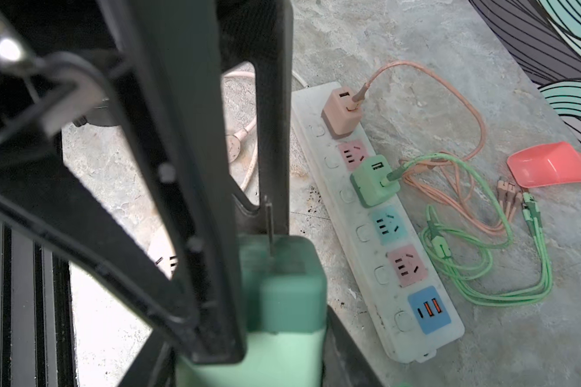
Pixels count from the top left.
- Edge to edge, how wide is the green plug located at x=373, y=188? Use inches. Number only.
= 1.7
- Say the depth of the green plug located at x=373, y=188. Use inches. Number only.
= 11.9
- Tell me the distance from the viewpoint to the power strip. Use inches. Number only.
= 11.6
